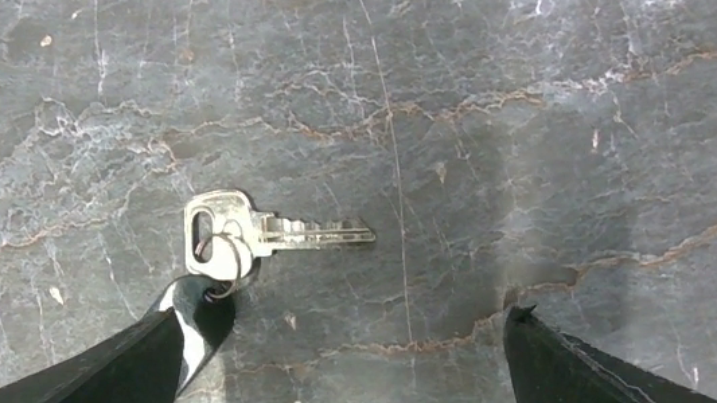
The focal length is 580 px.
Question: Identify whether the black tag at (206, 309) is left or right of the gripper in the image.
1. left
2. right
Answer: 1

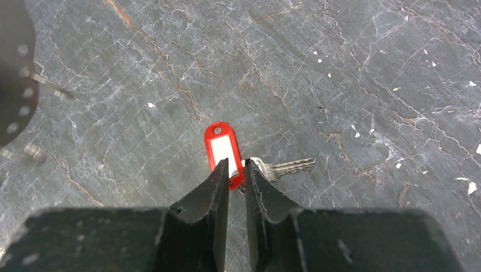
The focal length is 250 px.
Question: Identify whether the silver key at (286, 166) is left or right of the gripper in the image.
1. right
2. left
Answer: 1

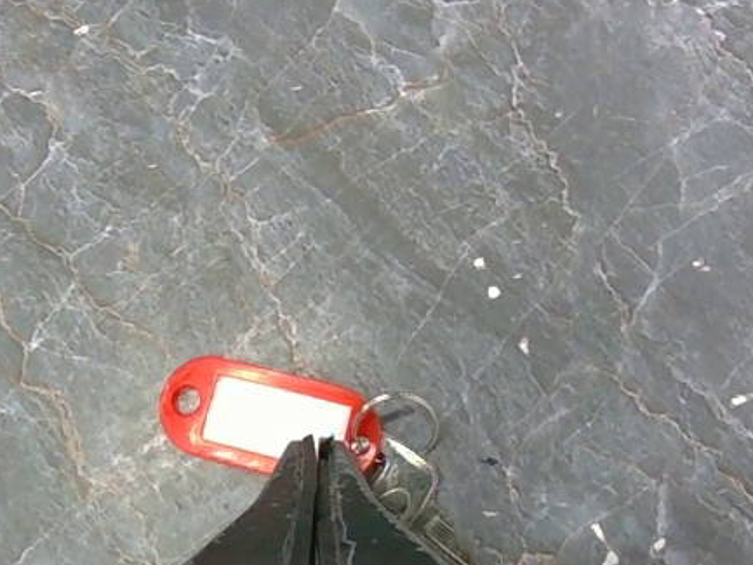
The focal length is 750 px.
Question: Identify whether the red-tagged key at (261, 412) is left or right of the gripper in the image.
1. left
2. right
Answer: 1

